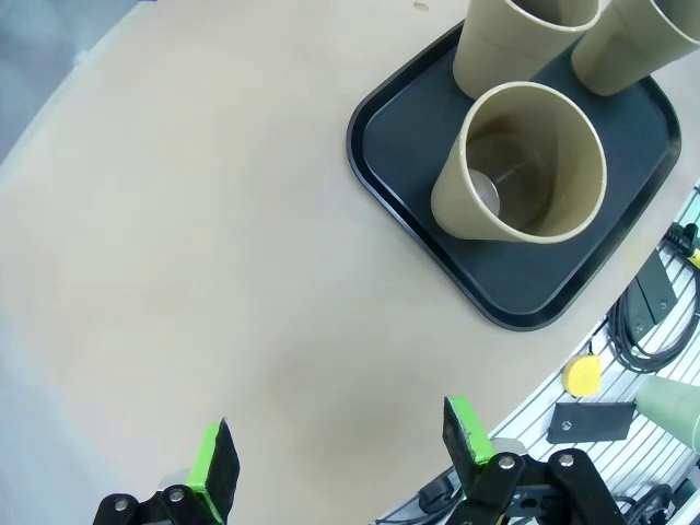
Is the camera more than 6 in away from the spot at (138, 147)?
Yes.
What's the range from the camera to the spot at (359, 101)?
~13.5 in.
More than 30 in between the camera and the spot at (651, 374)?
No.
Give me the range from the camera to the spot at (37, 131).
~13.8 in.
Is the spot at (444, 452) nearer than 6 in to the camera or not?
No.
